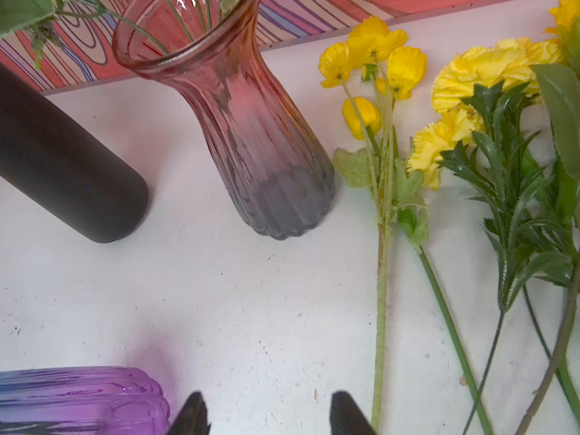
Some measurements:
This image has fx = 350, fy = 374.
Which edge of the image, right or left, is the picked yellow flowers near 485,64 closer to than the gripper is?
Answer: right
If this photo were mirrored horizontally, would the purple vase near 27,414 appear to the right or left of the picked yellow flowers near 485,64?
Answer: right
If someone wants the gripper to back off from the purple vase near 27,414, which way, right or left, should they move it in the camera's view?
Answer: right
